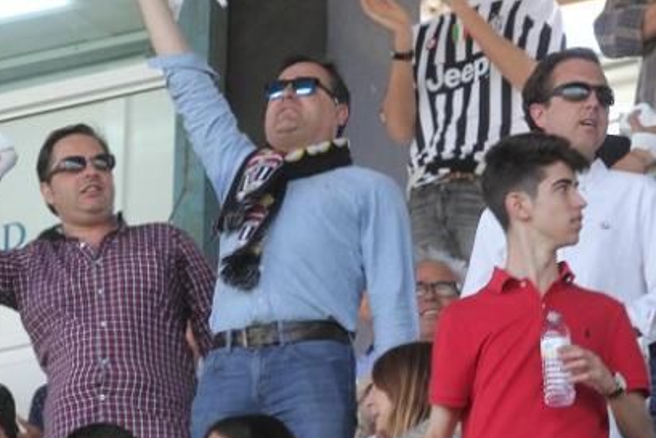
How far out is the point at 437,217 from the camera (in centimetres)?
2212

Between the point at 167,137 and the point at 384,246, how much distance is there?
541 cm

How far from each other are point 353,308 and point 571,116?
4.15ft

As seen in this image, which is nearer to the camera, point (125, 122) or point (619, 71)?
point (125, 122)

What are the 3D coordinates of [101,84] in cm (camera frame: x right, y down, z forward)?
(-86, -51, 2423)

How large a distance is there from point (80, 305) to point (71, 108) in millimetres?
4908

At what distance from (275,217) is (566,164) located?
3.10m

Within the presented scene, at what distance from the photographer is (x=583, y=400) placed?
15.2 meters

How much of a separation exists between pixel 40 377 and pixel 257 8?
1.68 meters

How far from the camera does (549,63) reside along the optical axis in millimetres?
17859

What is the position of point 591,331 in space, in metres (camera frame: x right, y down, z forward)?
(0.64, 0.27, 15.37)

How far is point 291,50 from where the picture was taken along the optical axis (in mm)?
23701

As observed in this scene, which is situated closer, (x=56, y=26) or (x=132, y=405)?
(x=132, y=405)

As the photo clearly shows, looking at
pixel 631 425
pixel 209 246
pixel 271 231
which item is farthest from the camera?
pixel 209 246

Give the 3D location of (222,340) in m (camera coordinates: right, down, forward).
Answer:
(-0.31, 0.36, 18.65)

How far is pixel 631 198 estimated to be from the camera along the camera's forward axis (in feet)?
57.0

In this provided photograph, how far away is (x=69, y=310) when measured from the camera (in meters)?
19.5

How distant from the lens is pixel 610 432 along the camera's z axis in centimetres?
1612

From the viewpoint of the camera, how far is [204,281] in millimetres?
19669

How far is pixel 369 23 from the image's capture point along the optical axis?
2424cm

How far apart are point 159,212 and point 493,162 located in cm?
777

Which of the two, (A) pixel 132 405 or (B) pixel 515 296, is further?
(A) pixel 132 405

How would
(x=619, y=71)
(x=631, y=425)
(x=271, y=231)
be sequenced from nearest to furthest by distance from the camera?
(x=631, y=425) < (x=271, y=231) < (x=619, y=71)
